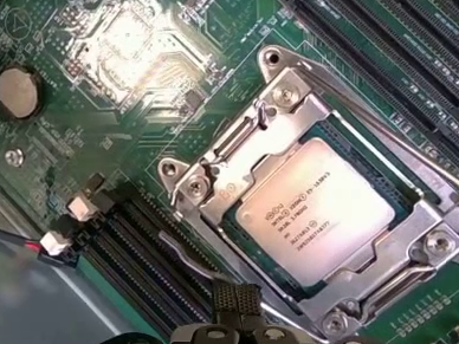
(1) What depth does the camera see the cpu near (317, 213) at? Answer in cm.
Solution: 15.7
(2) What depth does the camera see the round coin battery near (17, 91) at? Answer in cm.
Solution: 18.5
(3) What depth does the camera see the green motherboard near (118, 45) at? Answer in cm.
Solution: 17.5
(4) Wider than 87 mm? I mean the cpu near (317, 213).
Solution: No.
